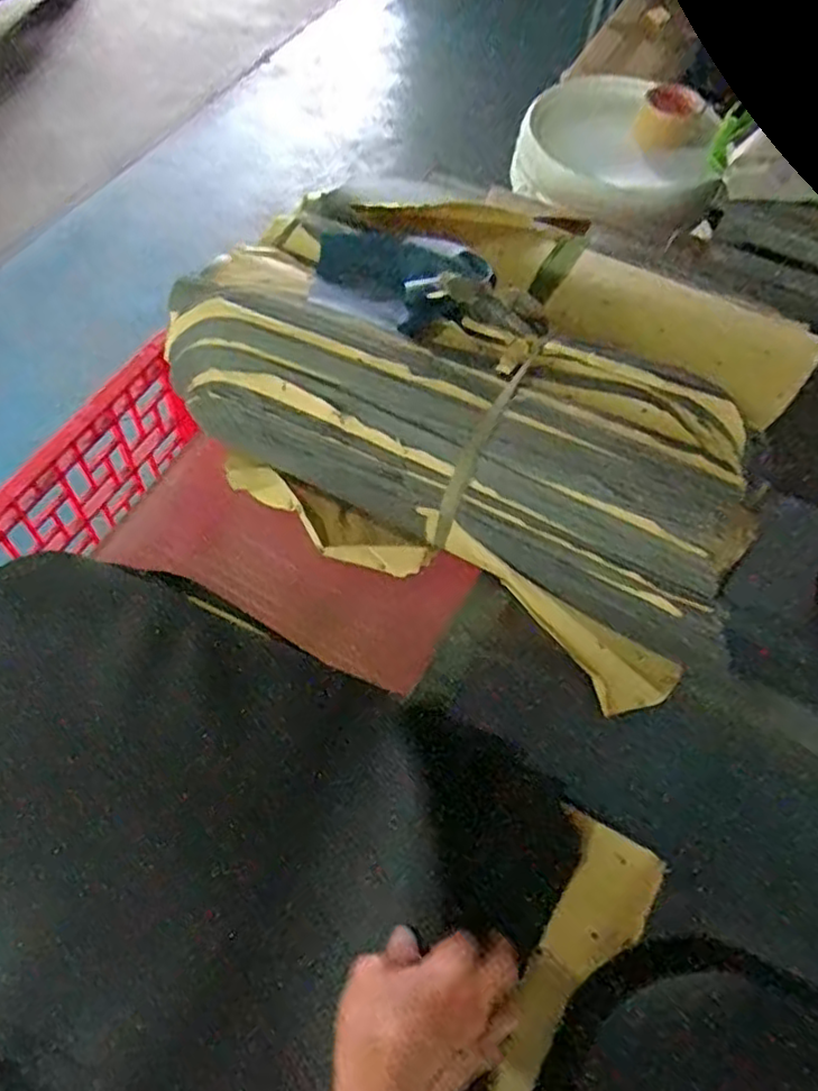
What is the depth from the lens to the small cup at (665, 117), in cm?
97.6
